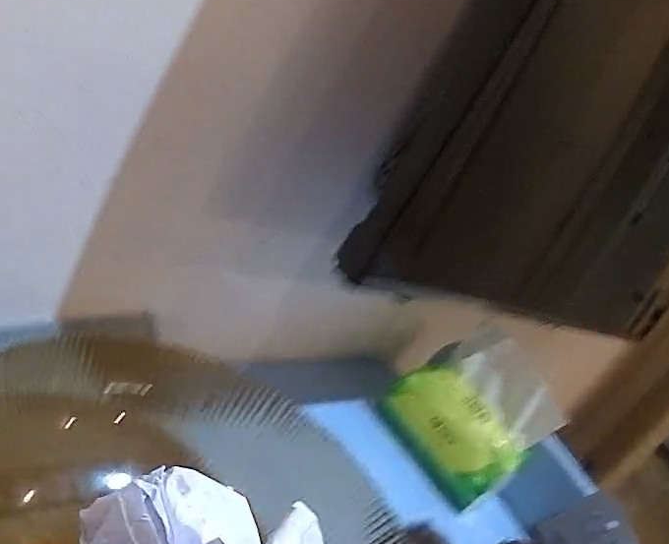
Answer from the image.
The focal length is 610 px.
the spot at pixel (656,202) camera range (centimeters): 62.2
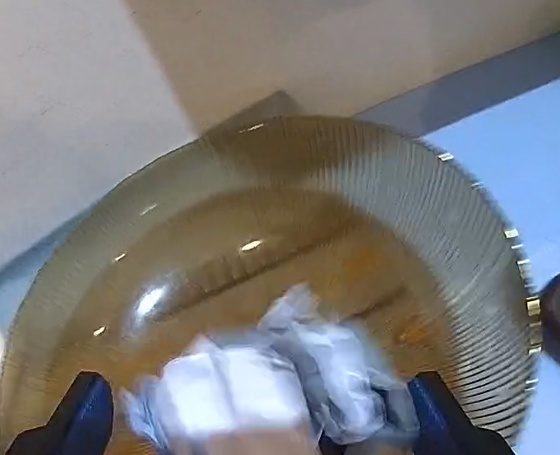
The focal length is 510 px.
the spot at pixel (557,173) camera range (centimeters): 29.7
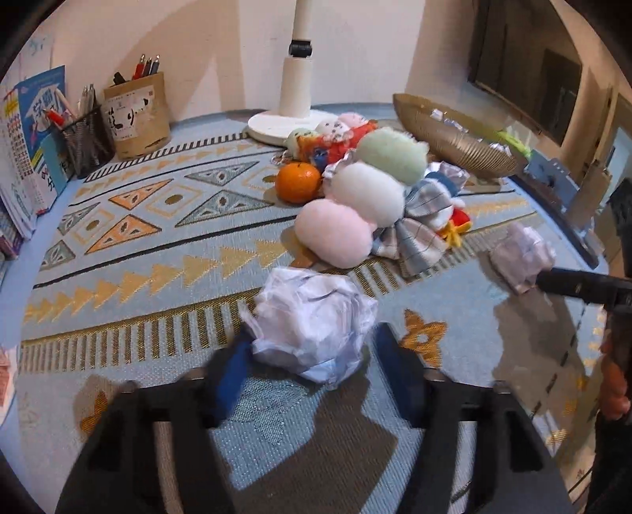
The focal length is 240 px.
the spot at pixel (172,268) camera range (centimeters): 15.7
